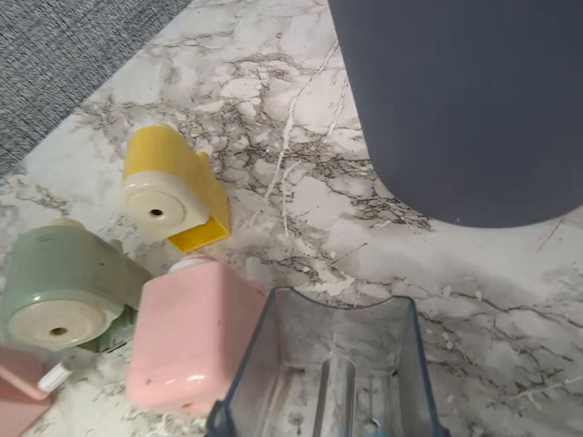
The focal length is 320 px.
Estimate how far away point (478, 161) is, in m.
0.170
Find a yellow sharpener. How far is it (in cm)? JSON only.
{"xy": [174, 200], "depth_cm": 22.5}
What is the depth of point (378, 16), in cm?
13.4
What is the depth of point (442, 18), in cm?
11.6
